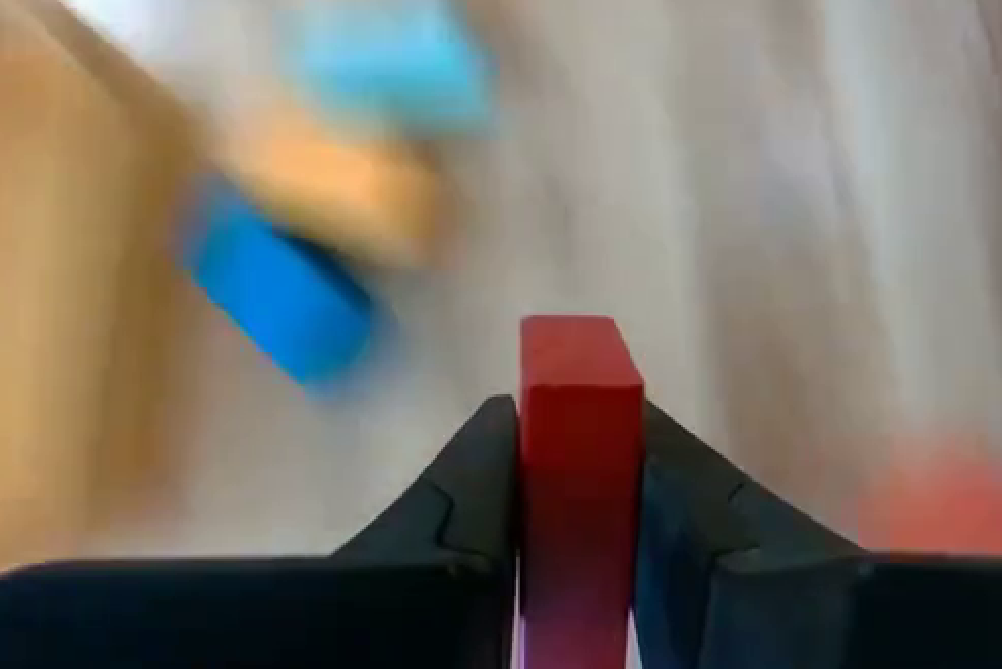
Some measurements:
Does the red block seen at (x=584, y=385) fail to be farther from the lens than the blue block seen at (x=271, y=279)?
yes

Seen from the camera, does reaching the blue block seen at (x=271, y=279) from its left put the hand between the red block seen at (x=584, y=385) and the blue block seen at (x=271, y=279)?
no

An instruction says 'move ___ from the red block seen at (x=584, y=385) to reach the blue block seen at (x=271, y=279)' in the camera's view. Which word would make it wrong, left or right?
right

